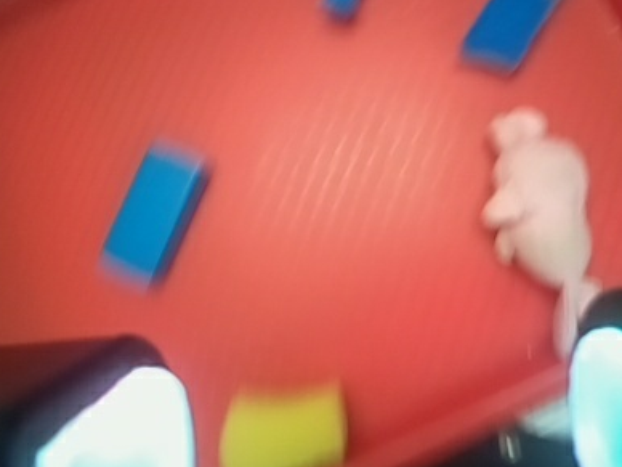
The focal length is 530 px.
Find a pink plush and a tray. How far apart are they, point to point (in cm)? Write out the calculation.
Pink plush: pixel (534, 209), depth ≈ 22.4 cm
Tray: pixel (335, 260), depth ≈ 25.5 cm
Offset in the image plane ≈ 9.1 cm
Depth offset = 25.5 - 22.4 = 3.1 cm
Straight-line distance = sqrt(offset in the image plane^2 + depth offset^2) = sqrt(9.1^2 + 3.1^2) = 9.6 cm
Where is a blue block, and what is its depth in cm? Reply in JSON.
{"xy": [499, 40], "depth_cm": 25.3}
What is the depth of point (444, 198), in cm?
25.8
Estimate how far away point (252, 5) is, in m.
0.277
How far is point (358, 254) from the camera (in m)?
0.255
